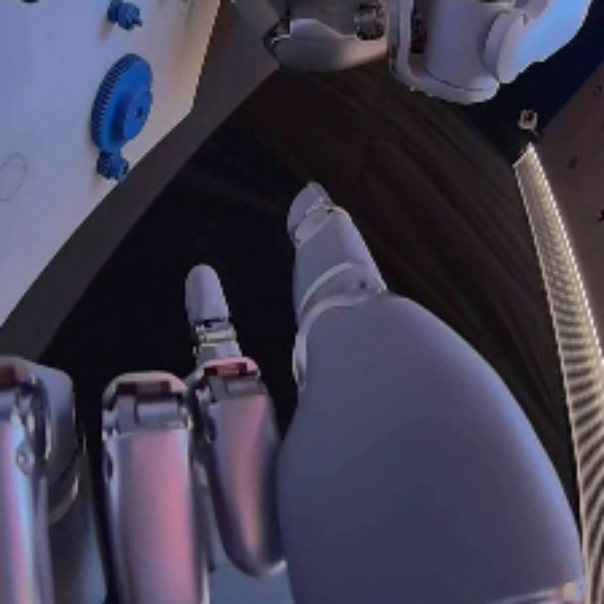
(1) Give me the depth of point [406, 210]. Roughly is fine.
Solution: 1.3 m
(2) Give me the depth of point [436, 175]. Roughly is fine.
Solution: 1.7 m
(3) Give me the depth of point [524, 170]. Roughly is fine.
Solution: 2.7 m
